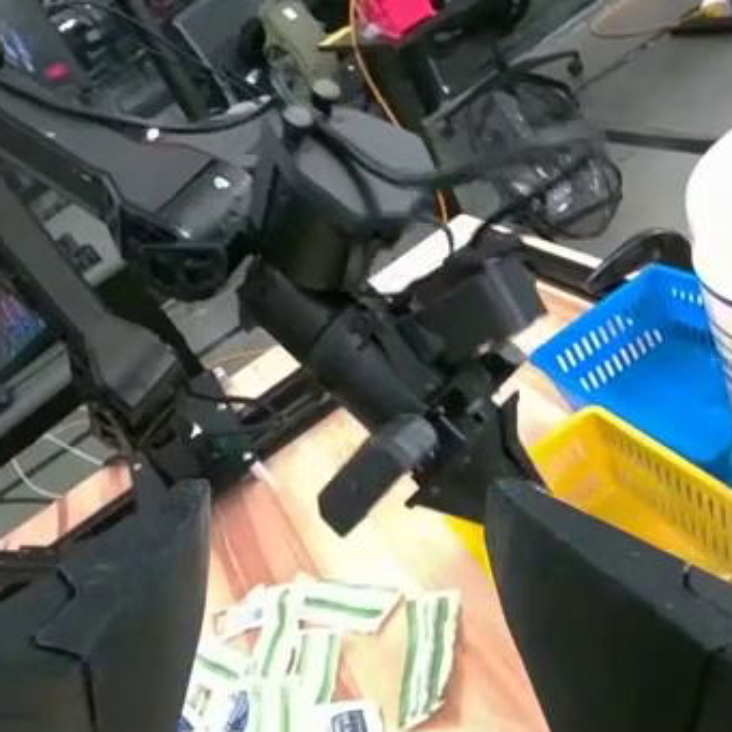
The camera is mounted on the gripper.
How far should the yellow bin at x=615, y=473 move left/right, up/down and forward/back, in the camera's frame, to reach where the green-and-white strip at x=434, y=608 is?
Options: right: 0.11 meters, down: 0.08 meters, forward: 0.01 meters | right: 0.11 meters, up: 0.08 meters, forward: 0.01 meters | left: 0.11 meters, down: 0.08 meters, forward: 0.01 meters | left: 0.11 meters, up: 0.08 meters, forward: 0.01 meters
left: 0.11 meters, down: 0.08 meters, forward: 0.01 meters
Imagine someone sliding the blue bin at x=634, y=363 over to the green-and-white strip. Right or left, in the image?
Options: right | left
left
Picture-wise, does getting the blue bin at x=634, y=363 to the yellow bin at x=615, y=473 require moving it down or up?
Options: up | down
down
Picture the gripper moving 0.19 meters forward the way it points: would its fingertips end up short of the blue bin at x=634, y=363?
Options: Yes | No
Yes
